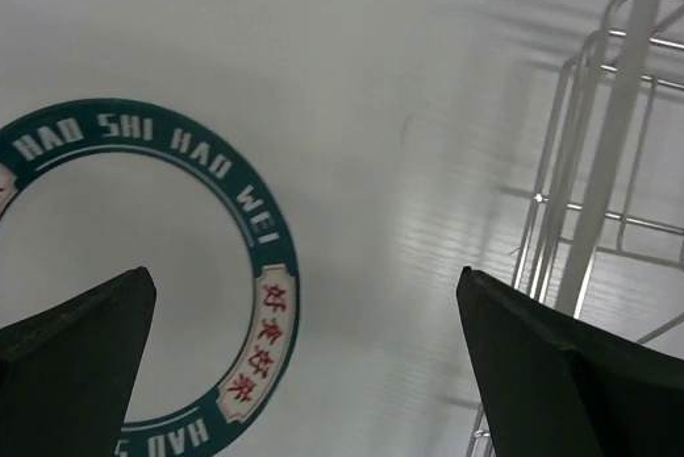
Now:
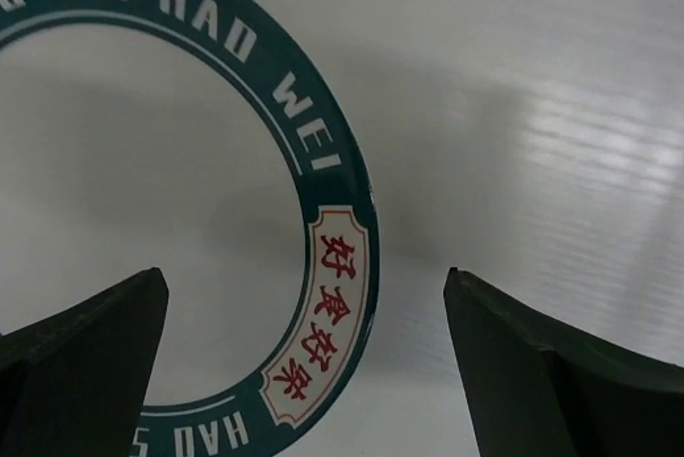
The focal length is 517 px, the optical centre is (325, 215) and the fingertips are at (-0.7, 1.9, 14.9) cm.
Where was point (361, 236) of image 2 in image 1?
[289, 283]
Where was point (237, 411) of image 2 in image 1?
[199, 418]
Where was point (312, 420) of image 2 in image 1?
[255, 415]
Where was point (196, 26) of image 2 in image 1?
[193, 157]
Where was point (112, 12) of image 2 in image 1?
[139, 146]
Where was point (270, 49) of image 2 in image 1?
[238, 171]
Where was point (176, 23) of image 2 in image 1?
[180, 154]
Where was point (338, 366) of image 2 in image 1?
[274, 373]
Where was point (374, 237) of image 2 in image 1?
[297, 283]
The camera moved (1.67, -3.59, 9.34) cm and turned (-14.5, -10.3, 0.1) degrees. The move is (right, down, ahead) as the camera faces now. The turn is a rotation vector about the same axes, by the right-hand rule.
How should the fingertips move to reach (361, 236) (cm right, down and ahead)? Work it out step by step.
Match in image 1: (289, 283)
Lens distortion: small
Without the rotation = (289, 283) rotated by (14.5, 10.3, -0.1) degrees = (383, 151)
Shift in y = 151 − 236 = -85 px
Pixels from centre = 151 − 215 = -64 px
Depth = (focal length × move down − pixels from centre × move ahead) / shift = (517 × (-3.59) − (-64) × 9.34) / (-85) = (-1856.03 − (-597.76)) / (-85) = -1258.27 / (-85) = 14.8 cm
Right of the camera = (x − centre x) × depth / focal length = (361 − 325) × 14.8 / 517 = 1.0 cm
Down from the camera = (y − centre y) × depth / focal length = (236 − 215) × 14.8 / 517 = 0.6 cm
From the fingertips = (right, down, depth) − fingertips = (1.0, 0.6, 14.8) − (-0.7, 1.9, 14.9) = (1.7, -1.3, -0.1) cm
If I closed now, would that point be between the fingertips? maybe
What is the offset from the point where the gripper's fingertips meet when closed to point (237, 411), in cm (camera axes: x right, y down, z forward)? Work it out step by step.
Match in image 1: (199, 418)
Lens distortion: small
Without the rotation = (199, 418) rotated by (14.5, 10.3, -0.1) degrees = (300, 275)
Shift in y = 275 − 411 = -136 px
Pixels from centre = 275 − 215 = 60 px
Depth = (focal length × move down − pixels from centre × move ahead) / shift = (517 × (-3.59) − 60 × 9.34) / (-136) = (-1856.03 − 560.4) / (-136) = -2416.43 / (-136) = 17.8 cm
Right of the camera = (x − centre x) × depth / focal length = (237 − 325) × 17.8 / 517 = -3.0 cm
Down from the camera = (y − centre y) × depth / focal length = (411 − 215) × 17.8 / 517 = 6.7 cm
From the fingertips = (right, down, depth) − fingertips = (-3.0, 6.7, 17.8) − (-0.7, 1.9, 14.9) = (-2.3, 4.8, 2.9) cm
If I closed now, would that point be between the fingertips? no
